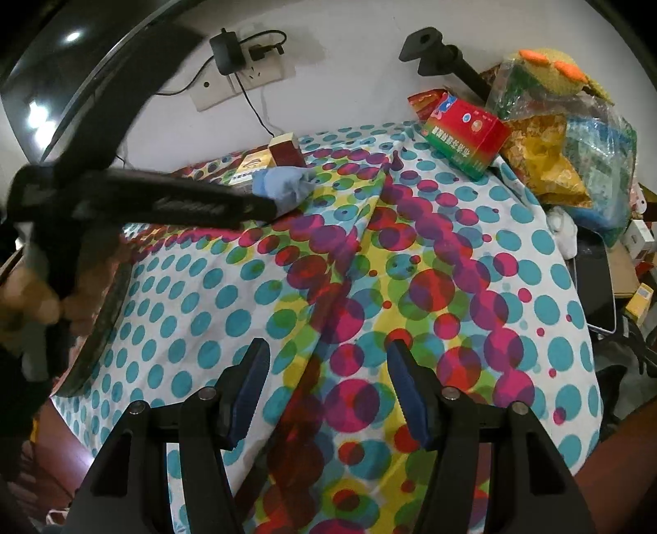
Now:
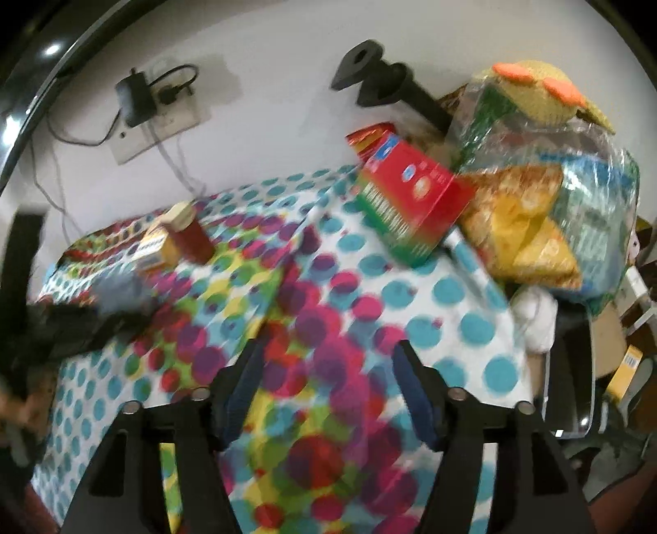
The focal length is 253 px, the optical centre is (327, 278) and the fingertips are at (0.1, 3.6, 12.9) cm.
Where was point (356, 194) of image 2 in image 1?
[426, 135]
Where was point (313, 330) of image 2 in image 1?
[413, 210]
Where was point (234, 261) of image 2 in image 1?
[332, 176]
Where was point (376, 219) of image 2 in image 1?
[444, 149]
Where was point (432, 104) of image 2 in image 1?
[476, 77]
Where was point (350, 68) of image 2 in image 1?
[415, 47]
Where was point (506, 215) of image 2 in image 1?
[532, 147]
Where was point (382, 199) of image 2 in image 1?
[447, 136]
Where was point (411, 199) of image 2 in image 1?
[470, 133]
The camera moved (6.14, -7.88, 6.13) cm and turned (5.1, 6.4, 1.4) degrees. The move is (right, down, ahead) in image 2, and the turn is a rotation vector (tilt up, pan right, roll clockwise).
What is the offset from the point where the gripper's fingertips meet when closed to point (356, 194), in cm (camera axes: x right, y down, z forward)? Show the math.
Same point in image 1: (426, 135)
Lens distortion: too large to triangulate
Depth ≈ 23.2 cm
Right of the camera ≈ 2.8 cm
Down from the camera ≈ -8.1 cm
Offset = (right, down, depth) - fingertips = (2.8, -8.1, 23.2) - (0.1, 3.6, 12.9) = (2.7, -11.7, 10.3) cm
Would the fingertips close on that exact spot? no
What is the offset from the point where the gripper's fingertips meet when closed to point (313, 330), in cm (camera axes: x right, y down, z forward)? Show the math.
Same point in image 1: (413, 210)
Lens distortion: too large to triangulate
Depth ≈ 16.8 cm
Right of the camera = (x - centre x) · depth / focal length = (313 - 327) · 16.8 / 253 = -0.9 cm
Down from the camera = (y - centre y) · depth / focal length = (330 - 278) · 16.8 / 253 = 3.5 cm
Offset = (right, down, depth) - fingertips = (-0.9, 3.5, 16.8) - (0.1, 3.6, 12.9) = (-1.0, -0.1, 3.9) cm
Would the fingertips close on that exact spot? no
